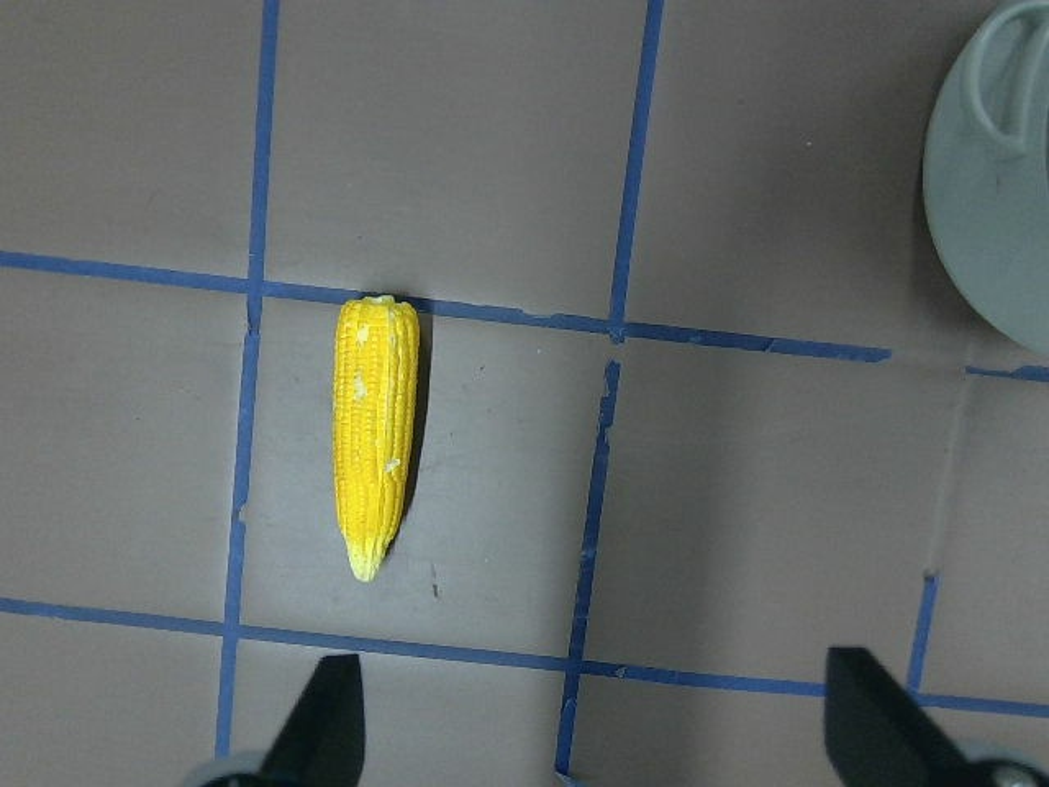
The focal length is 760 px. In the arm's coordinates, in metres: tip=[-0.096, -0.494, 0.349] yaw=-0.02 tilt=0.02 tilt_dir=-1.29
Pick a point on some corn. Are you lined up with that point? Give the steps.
Corn: pixel (377, 335)
Going straight down, the gripper lands at: (545, 417)
Gap right in the image ≈ -0.102 m
Gap up in the image ≈ 0.059 m
Image right, in the arm's axes = (cos(yaw), sin(yaw)) = (cos(-0.02), sin(-0.02)) = (1.000, -0.020)
Image up, in the arm's axes = (-sin(yaw), cos(yaw)) = (0.020, 1.000)
Move = gap right * image right + gap up * image up = -0.102 * (1.000, -0.020) + 0.059 * (0.020, 1.000) = (-0.101, 0.061) m
New position = tip + move = (-0.096, -0.494) + (-0.101, 0.061) = (-0.197, -0.433) m
Length of the move = sqrt((-0.101)^2 + 0.061^2) = 0.118 m
Lined up (within 0.02 m)? 0.118 >= 0.02, so no
